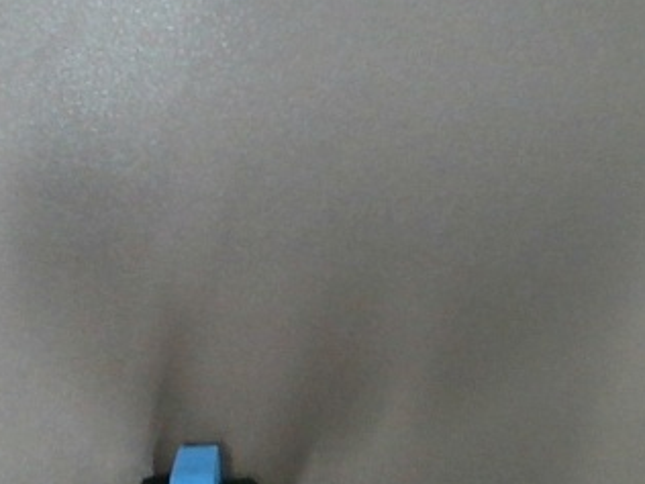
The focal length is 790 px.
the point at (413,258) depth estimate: 6.3 inches
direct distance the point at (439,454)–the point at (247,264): 2.2 inches
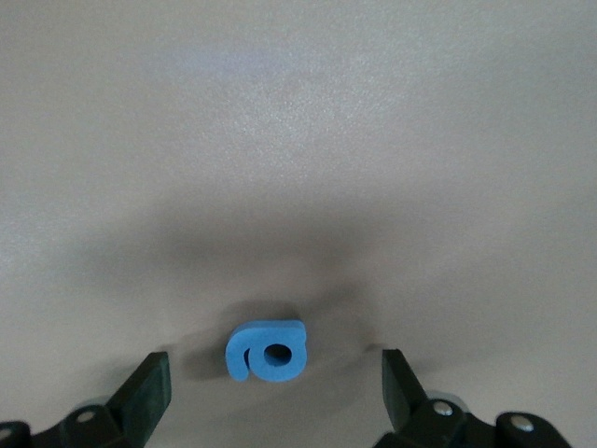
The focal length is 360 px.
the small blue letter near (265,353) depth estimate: 6.0 inches
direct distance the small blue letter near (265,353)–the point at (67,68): 5.4 inches
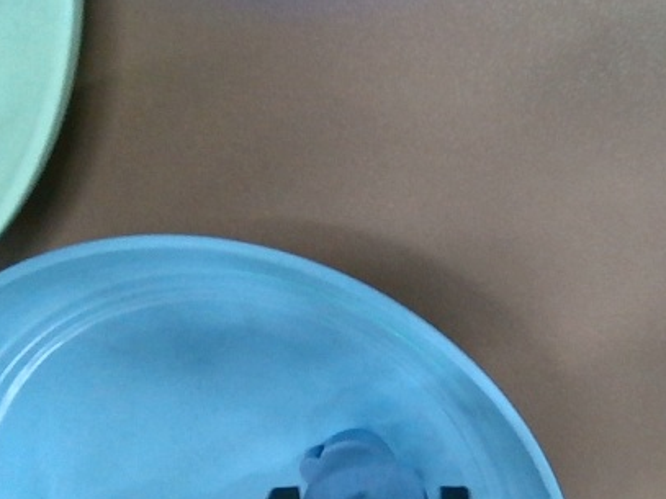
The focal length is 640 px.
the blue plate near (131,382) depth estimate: 7.7 inches
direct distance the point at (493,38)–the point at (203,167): 3.3 inches
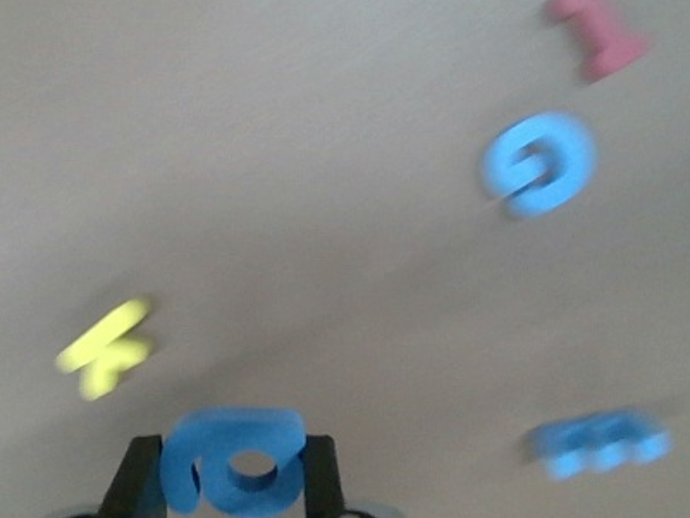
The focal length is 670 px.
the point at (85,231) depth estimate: 9.1 inches
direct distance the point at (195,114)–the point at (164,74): 0.7 inches
